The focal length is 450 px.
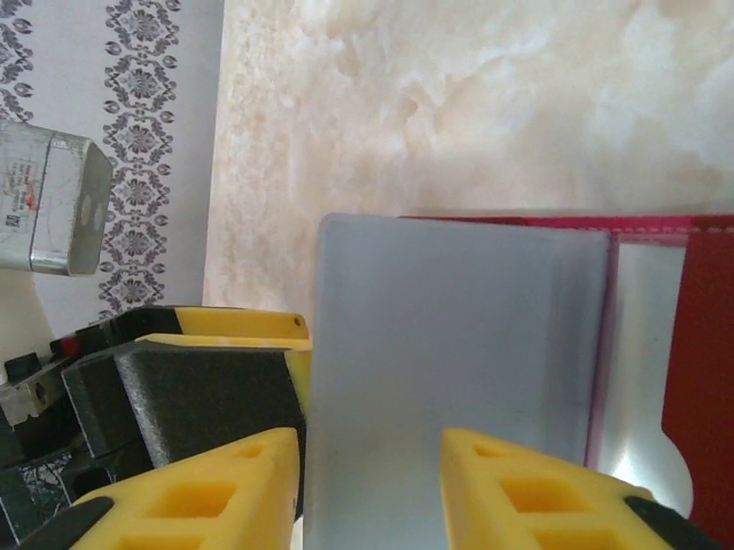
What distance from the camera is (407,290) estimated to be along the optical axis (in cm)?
9.3

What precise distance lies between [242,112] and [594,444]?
0.373 metres

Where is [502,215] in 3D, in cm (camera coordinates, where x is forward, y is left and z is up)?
(13.2, -4.0, 1.9)

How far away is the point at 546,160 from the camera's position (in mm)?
119

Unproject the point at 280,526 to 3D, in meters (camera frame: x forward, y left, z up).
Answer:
(0.080, 0.015, -0.044)

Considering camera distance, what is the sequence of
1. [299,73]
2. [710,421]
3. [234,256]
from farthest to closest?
1. [234,256]
2. [299,73]
3. [710,421]

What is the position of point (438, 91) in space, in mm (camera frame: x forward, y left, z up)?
(158, -25, 66)

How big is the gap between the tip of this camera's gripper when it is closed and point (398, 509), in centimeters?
1.6

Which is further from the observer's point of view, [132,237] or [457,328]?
[132,237]

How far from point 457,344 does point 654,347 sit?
0.133 ft

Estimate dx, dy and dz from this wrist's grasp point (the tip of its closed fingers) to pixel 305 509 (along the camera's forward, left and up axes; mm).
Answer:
(4, 14, -14)

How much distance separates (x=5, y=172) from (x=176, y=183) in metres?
0.432

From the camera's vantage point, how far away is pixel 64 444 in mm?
129

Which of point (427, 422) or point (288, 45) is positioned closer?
point (427, 422)

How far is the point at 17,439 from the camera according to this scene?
11.1 cm

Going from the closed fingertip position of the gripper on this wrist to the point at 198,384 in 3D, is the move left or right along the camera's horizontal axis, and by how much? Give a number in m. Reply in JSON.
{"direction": "left", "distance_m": 0.037}

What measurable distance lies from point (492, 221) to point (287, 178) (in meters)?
0.183

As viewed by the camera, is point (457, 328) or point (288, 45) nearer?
point (457, 328)

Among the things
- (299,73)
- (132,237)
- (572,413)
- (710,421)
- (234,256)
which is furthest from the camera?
(132,237)

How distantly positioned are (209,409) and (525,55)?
0.124 meters

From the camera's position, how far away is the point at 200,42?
511mm

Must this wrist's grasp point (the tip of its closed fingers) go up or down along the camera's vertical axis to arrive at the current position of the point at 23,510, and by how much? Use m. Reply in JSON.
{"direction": "down", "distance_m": 0.020}

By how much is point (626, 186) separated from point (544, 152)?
26 millimetres

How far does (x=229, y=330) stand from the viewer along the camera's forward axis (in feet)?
0.707

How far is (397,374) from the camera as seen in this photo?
0.095m

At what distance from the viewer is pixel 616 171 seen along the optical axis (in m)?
0.103

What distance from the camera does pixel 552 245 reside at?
0.320 feet
